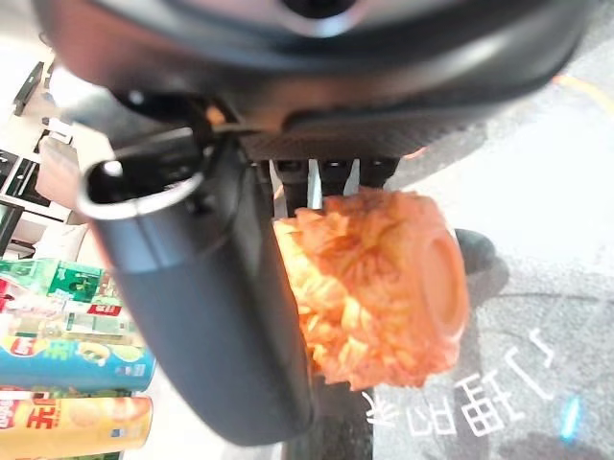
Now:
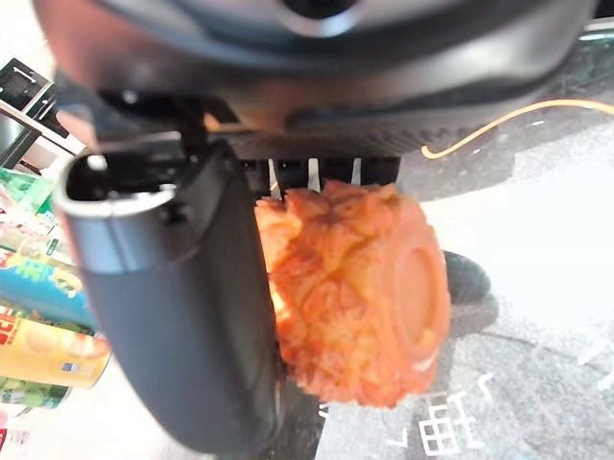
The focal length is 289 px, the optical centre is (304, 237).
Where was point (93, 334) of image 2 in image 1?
[130, 394]
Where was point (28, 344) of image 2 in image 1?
[73, 421]
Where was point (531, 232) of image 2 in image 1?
[518, 188]
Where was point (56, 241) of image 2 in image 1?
[72, 314]
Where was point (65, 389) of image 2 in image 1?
[118, 454]
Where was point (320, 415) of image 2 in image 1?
[369, 414]
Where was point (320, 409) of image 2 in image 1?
[368, 409]
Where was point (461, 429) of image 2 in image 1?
[505, 393]
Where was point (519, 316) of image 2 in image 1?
[529, 271]
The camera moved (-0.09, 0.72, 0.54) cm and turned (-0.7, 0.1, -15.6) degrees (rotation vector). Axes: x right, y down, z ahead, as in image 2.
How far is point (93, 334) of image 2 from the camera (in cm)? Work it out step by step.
Match in image 1: (130, 394)
Lens distortion: small
Without the rotation = (130, 394) rotated by (0.7, -0.1, 15.6) degrees = (95, 337)
Disparity in y = 337 − 334 = 3 px, too small to triangulate
Depth by eye ≈ 38.0 cm
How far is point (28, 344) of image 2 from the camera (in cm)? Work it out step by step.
Match in image 1: (73, 421)
Lens distortion: small
Without the rotation = (73, 421) rotated by (0.7, -0.1, 15.6) degrees = (33, 348)
Disparity in x = 33 − 28 = 5 px, too small to triangulate
Depth by eye ≈ 31.0 cm
